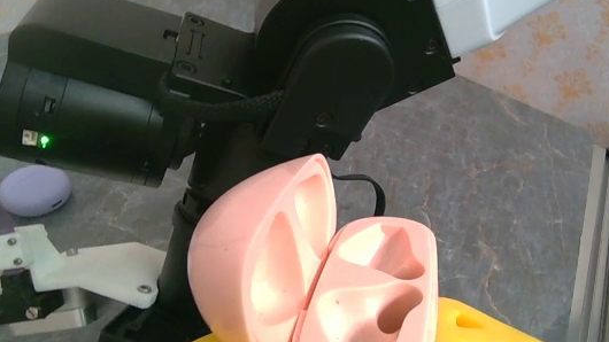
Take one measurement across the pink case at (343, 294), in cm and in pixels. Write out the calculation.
Real span ≈ 3.8 cm
Opposite edges: (193, 294), (437, 294)
Span in pixels = 437 − 193 = 244 px
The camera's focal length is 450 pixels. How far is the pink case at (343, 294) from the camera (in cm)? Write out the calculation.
Distance = focal length × real span / span in pixels = 450 × 3.8 / 244 = 7.0 cm
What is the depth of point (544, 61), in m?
0.690
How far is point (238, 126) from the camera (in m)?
0.186
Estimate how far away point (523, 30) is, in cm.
68.0
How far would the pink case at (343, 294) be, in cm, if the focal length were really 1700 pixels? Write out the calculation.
Distance = focal length × real span / span in pixels = 1700 × 3.8 / 244 = 26.5 cm
